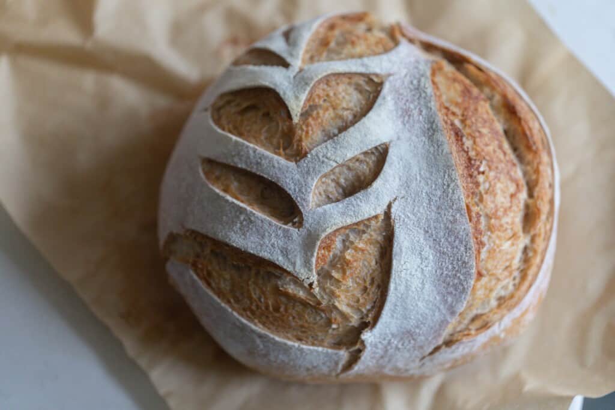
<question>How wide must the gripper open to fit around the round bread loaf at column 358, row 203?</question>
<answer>21.0 centimeters</answer>
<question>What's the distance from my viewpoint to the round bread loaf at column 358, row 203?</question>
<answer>43.8 centimeters</answer>
